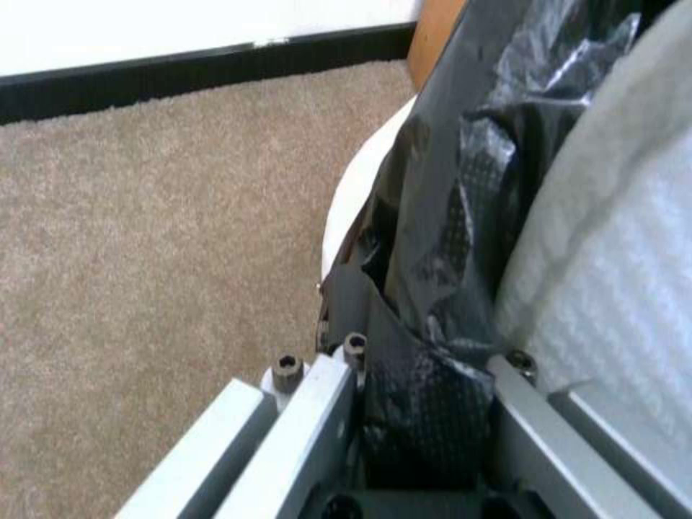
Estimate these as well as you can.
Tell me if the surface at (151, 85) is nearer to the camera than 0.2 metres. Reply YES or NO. NO.
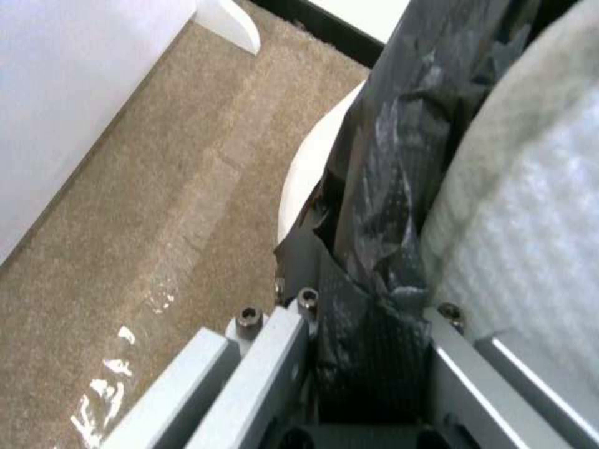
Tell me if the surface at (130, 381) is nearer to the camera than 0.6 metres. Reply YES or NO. YES.
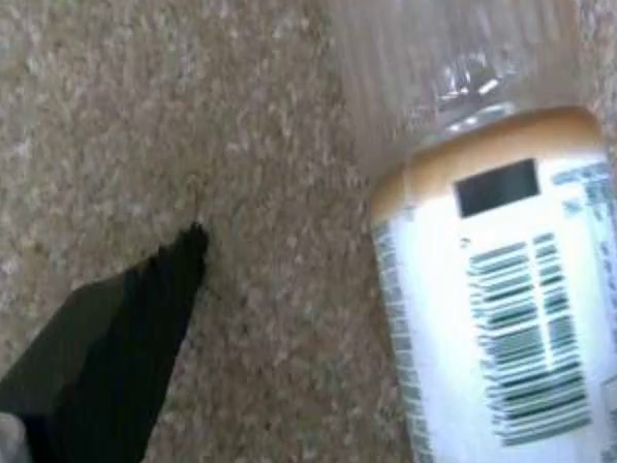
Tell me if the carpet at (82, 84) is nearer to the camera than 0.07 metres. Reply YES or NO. NO.
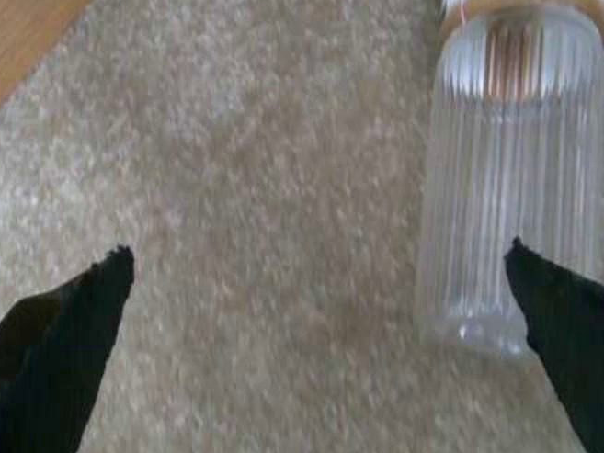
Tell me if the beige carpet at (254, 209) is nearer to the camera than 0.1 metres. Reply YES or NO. NO.
